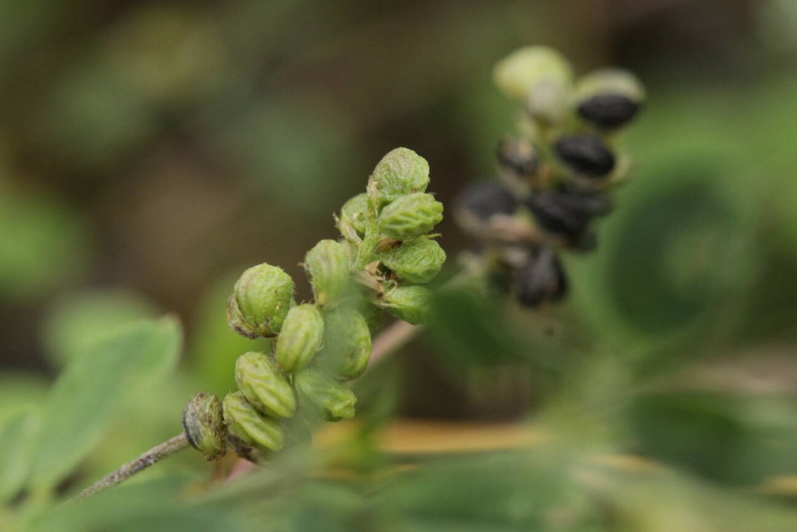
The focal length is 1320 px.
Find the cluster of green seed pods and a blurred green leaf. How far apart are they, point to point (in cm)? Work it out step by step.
Cluster of green seed pods: at (326, 320), depth ≈ 3.6 cm
Blurred green leaf: at (673, 251), depth ≈ 5.1 cm
Offset across the image ≈ 1.3 cm
Depth offset = 5.1 - 3.6 = 1.5 cm
Distance = √(offset across the image² + depth offset²) = √(1.3² + 1.5²) = 2.0 cm
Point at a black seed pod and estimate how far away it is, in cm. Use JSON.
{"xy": [567, 212], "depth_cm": 4.6}
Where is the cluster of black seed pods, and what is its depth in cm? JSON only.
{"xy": [550, 173], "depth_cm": 4.7}
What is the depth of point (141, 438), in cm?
6.6
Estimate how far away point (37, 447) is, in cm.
4.4
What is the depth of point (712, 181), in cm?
5.5
